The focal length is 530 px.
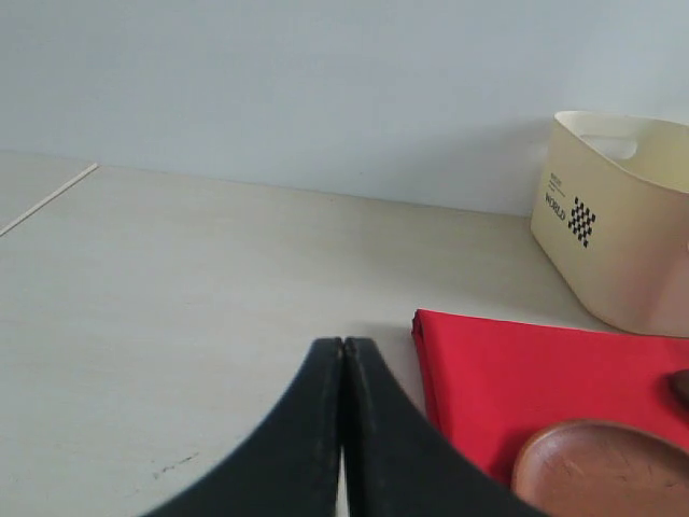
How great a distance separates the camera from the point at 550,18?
0.547 m

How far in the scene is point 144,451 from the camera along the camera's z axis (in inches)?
11.93

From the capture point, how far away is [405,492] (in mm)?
63

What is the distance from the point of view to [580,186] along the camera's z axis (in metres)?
0.503

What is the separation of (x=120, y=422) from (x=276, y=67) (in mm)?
405

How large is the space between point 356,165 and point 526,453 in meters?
0.408

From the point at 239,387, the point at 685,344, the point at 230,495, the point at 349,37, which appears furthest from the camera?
the point at 349,37

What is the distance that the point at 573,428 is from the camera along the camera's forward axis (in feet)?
1.049

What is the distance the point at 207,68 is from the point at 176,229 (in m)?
0.190

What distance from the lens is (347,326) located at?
42.2cm

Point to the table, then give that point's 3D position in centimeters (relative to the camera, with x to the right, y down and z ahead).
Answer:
(163, 324), at (-13.6, 6.8, 40.2)

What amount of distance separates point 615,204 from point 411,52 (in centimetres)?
26.2

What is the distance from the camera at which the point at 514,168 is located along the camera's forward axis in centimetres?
63.0

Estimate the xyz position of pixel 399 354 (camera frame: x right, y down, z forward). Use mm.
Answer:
(43, 90, 398)

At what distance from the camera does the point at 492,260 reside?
550mm

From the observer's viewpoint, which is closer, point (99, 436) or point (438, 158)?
point (99, 436)

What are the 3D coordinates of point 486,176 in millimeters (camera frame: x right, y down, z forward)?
(172, -70, 637)

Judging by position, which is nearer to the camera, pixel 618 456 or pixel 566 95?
pixel 618 456
